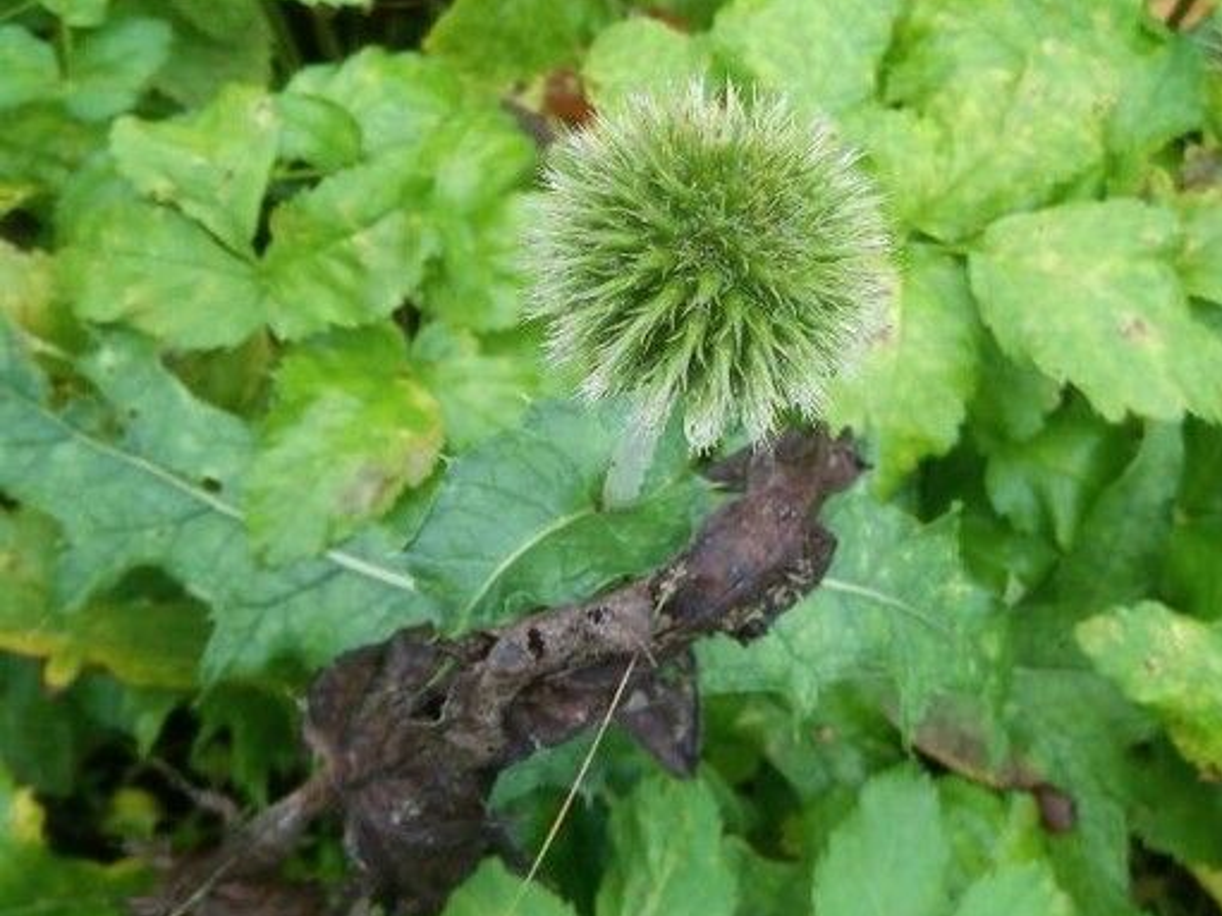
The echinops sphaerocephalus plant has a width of 4.6 cm.
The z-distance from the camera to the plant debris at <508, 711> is 33.5 cm.
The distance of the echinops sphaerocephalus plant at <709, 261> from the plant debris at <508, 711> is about 6.8 cm.
